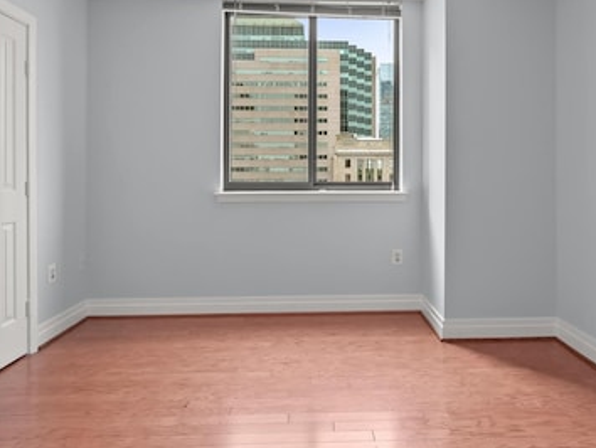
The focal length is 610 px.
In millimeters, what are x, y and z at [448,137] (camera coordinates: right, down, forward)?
(983, -566, 3899)

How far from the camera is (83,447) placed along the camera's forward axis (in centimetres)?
253

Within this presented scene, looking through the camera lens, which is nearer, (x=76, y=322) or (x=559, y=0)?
(x=559, y=0)

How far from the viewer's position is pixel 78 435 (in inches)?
104

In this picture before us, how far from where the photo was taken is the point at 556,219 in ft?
12.9

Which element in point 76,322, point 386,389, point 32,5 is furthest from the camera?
point 76,322

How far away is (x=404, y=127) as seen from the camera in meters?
4.72

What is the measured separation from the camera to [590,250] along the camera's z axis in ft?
11.4

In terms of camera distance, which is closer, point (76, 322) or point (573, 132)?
point (573, 132)

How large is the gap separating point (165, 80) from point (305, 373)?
99.9 inches

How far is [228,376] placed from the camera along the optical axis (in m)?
3.37

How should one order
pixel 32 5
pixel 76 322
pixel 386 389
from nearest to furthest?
1. pixel 386 389
2. pixel 32 5
3. pixel 76 322

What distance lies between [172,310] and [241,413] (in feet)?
6.84

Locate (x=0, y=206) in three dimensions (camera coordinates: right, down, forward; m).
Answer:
(-1.63, -0.11, 3.49)

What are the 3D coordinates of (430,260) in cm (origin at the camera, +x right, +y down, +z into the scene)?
(98, 26, 448)

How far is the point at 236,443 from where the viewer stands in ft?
8.25

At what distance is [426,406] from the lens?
2.86 meters

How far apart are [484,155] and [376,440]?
213cm

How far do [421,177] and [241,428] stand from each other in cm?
267

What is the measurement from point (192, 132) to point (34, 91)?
1.22 metres

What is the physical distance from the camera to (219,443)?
2.52 metres

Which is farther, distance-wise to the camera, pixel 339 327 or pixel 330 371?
pixel 339 327

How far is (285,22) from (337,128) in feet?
3.10
